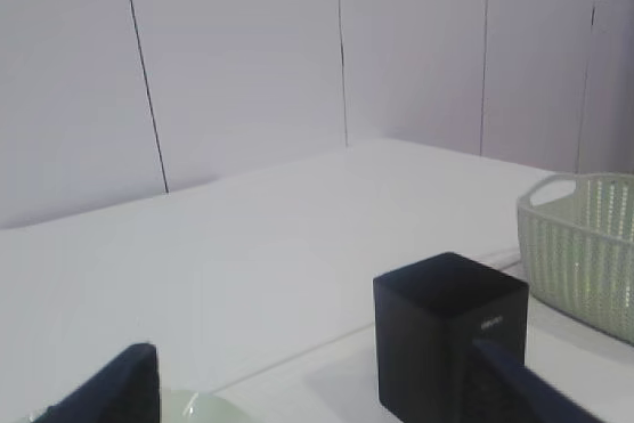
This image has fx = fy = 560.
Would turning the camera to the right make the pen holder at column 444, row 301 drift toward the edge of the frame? no
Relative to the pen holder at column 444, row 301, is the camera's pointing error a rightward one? no
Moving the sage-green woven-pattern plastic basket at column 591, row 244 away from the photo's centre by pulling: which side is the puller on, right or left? right
